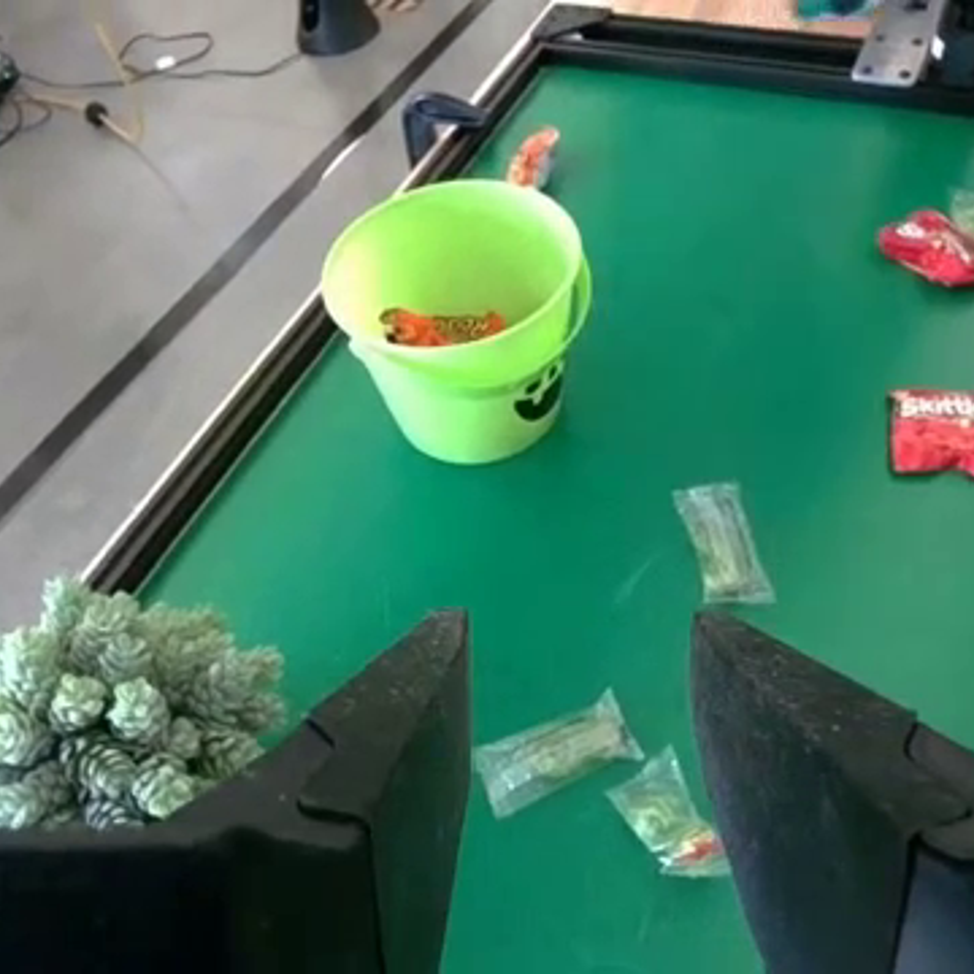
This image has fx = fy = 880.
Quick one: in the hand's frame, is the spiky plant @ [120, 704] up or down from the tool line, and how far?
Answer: Down 12.9 cm.
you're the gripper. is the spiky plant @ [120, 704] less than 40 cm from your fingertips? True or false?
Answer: True.
